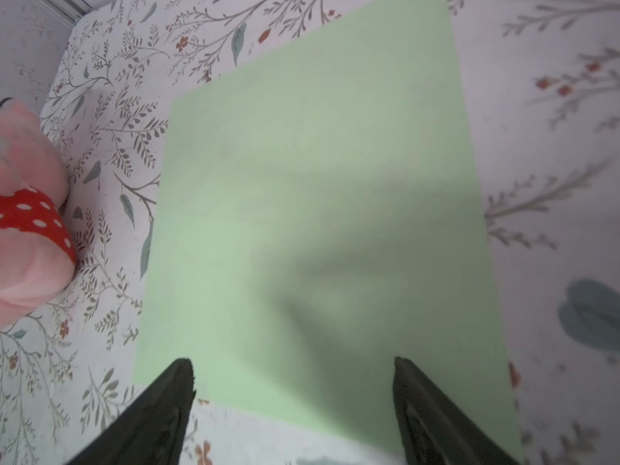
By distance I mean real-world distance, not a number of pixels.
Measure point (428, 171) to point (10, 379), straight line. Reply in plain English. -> The real-world distance between point (428, 171) and point (10, 379) is approximately 15.0 inches.
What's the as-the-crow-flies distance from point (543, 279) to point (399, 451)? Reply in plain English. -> A string stretched from point (543, 279) to point (399, 451) would measure 2.9 inches.
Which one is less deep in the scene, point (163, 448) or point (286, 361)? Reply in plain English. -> For point (163, 448) versus point (286, 361), closer to the camera is point (163, 448).
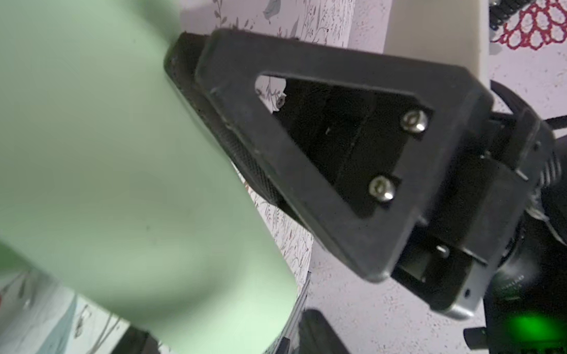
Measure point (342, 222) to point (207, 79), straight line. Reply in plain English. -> The real-world distance between point (342, 222) and point (207, 79) is approximately 2.2 inches.
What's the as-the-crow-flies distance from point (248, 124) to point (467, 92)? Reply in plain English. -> A string stretched from point (248, 124) to point (467, 92) would measure 2.6 inches.
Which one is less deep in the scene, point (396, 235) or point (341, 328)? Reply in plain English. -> For point (396, 235) versus point (341, 328), closer to the camera is point (396, 235).
